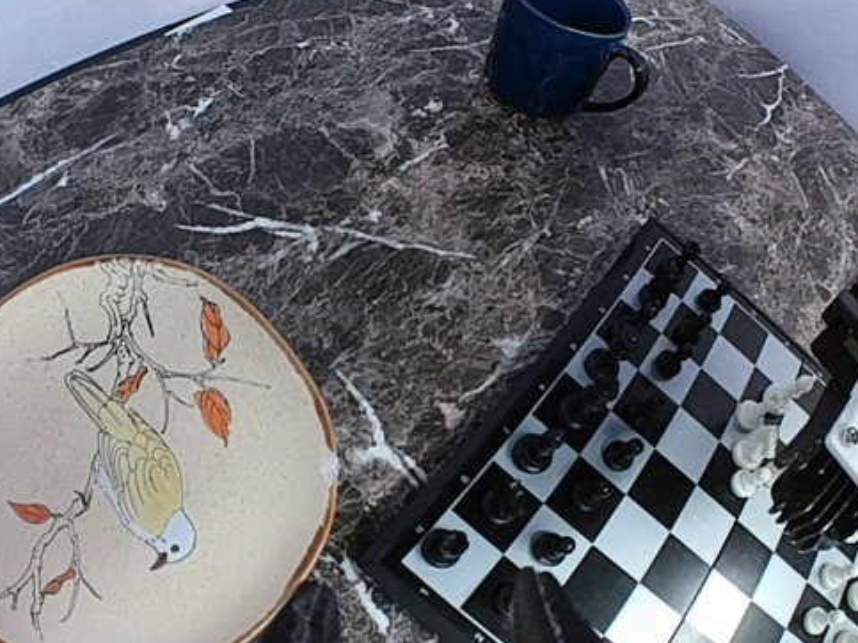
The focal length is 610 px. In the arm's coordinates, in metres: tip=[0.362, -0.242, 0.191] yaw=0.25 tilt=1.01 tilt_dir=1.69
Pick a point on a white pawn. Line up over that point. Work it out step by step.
White pawn: pixel (832, 574)
Where the gripper would land: (342, 621)
Offset right in the image ≈ 0.270 m
Offset up in the image ≈ -0.003 m
Image right, in the arm's axes = (cos(yaw), sin(yaw)) = (cos(0.25), sin(0.25)) = (0.969, 0.247)
Image up, in the arm's axes = (-sin(yaw), cos(yaw)) = (-0.247, 0.969)
Move = offset right * image right + offset up * image up = 0.270 * (0.969, 0.247) + (-0.003) * (-0.247, 0.969) = (0.262, 0.064) m
Target = tip + move = (0.362, -0.242) + (0.262, 0.064) = (0.624, -0.178) m
Length of the move = sqrt(0.262^2 + 0.064^2) = 0.270 m
Lined up already (within 0.02 m)? 0.270 >= 0.02, so no
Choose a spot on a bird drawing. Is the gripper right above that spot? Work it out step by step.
Bird drawing: pixel (137, 468)
Where the gripper would land: (342, 621)
Offset right in the image ≈ -0.096 m
Offset up in the image ≈ 0.061 m
Image right, in the arm's axes = (cos(yaw), sin(yaw)) = (cos(0.25), sin(0.25)) = (0.969, 0.247)
Image up, in the arm's axes = (-sin(yaw), cos(yaw)) = (-0.247, 0.969)
Move = offset right * image right + offset up * image up = -0.096 * (0.969, 0.247) + 0.061 * (-0.247, 0.969) = (-0.108, 0.035) m
Target = tip + move = (0.362, -0.242) + (-0.108, 0.035) = (0.254, -0.207) m
Length of the move = sqrt((-0.108)^2 + 0.035^2) = 0.114 m
Lined up (within 0.02 m)? 0.114 >= 0.02, so no
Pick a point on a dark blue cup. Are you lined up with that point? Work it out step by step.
Dark blue cup: pixel (532, 47)
Where the gripper would land: (342, 621)
Offset right in the image ≈ 0.103 m
Offset up in the image ≈ 0.336 m
Image right, in the arm's axes = (cos(yaw), sin(yaw)) = (cos(0.25), sin(0.25)) = (0.969, 0.247)
Image up, in the arm's axes = (-sin(yaw), cos(yaw)) = (-0.247, 0.969)
Move = offset right * image right + offset up * image up = 0.103 * (0.969, 0.247) + 0.336 * (-0.247, 0.969) = (0.017, 0.351) m
Target = tip + move = (0.362, -0.242) + (0.017, 0.351) = (0.379, 0.109) m
Length of the move = sqrt(0.017^2 + 0.351^2) = 0.351 m
Lined up (within 0.02 m)? 0.351 >= 0.02, so no
